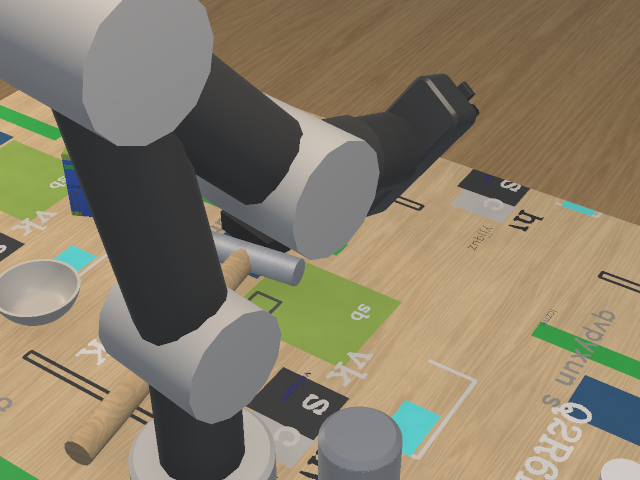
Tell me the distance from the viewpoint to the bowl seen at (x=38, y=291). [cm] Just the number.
95.6

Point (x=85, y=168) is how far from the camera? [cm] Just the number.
55.7

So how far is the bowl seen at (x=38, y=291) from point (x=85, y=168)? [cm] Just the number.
43.0

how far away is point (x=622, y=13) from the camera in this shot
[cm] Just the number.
299.6

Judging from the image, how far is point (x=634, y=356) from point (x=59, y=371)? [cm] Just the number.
49.1

